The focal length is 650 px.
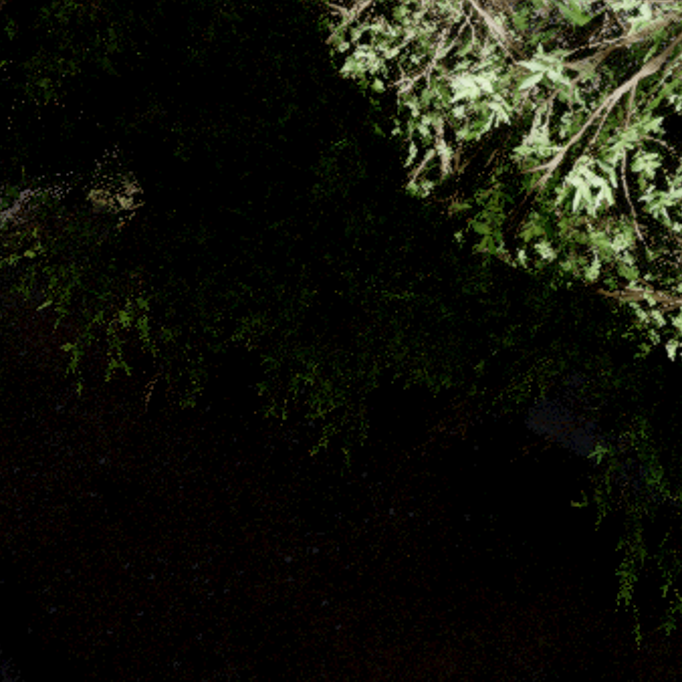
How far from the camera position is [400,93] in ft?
11.6

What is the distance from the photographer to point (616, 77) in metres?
1.85

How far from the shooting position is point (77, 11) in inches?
135

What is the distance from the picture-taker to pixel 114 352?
1303 centimetres
